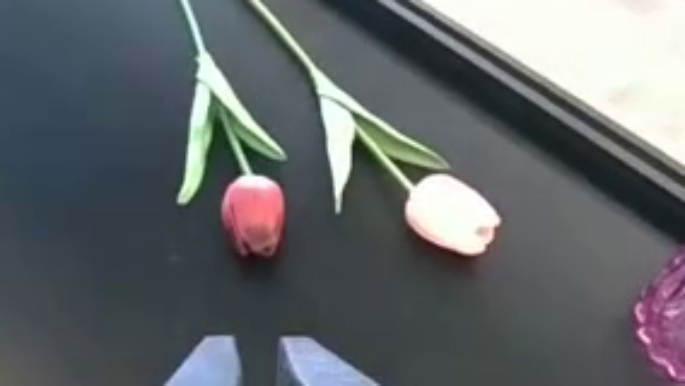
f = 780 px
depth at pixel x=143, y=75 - 50.4 cm.
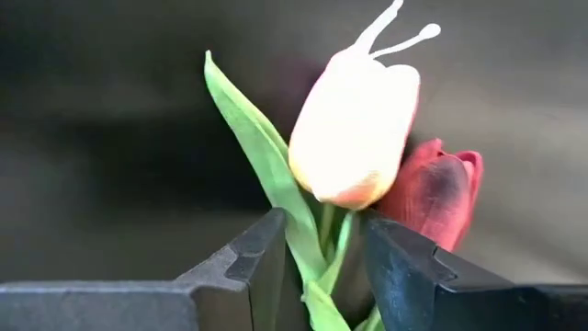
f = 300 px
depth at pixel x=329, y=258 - 10.7 cm.
